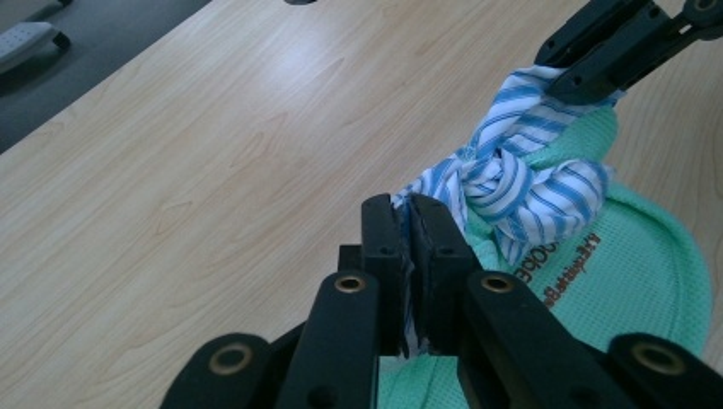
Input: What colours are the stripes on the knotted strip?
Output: Blue and white
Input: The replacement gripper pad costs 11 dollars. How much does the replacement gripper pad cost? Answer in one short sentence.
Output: The replacement gripper pad costs 11 dollars.
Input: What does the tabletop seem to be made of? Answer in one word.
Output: Wood
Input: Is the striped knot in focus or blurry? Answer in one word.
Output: Focused
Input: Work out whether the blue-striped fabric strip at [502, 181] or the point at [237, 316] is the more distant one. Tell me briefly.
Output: the point at [237, 316]
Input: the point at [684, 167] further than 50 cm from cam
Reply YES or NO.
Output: NO.
